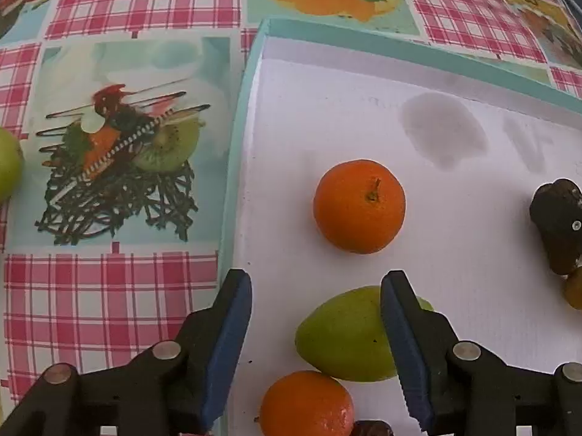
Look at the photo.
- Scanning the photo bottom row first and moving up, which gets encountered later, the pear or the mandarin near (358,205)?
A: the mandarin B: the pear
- A
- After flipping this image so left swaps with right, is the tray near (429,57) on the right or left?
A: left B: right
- A
